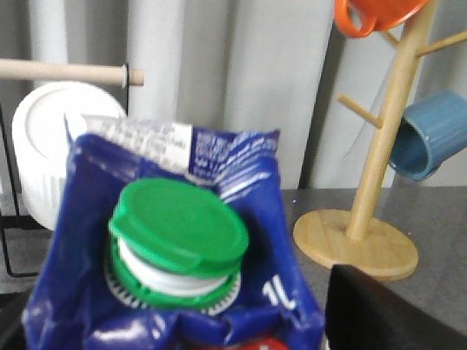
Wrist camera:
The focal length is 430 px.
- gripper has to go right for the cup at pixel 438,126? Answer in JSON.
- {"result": true}
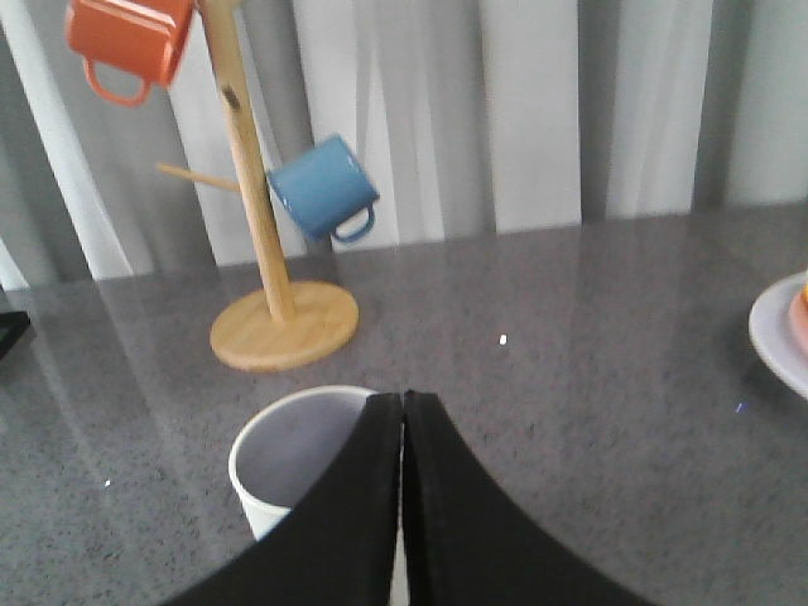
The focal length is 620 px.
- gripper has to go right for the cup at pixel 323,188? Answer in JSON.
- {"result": false}
